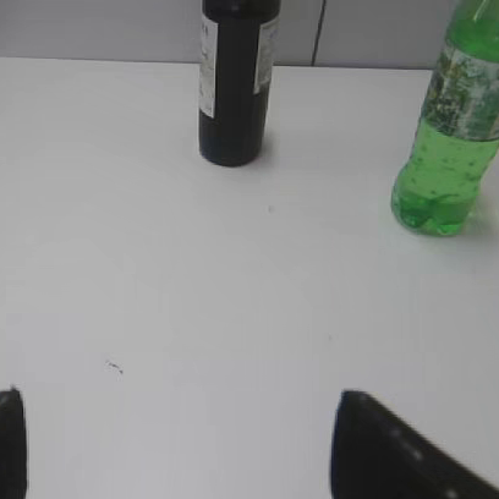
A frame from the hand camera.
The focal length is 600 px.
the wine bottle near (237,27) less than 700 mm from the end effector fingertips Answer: yes
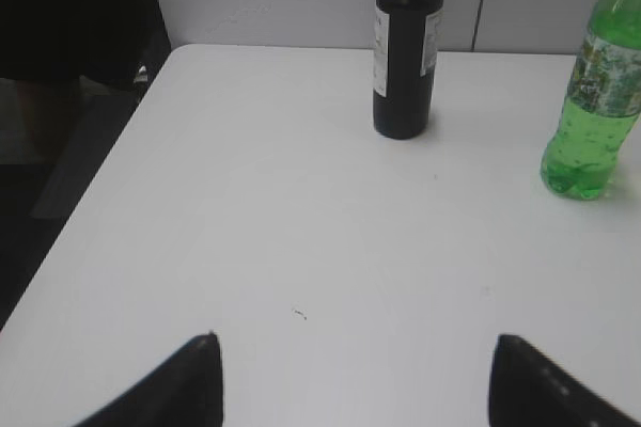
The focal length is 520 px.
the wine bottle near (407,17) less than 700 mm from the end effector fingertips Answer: yes
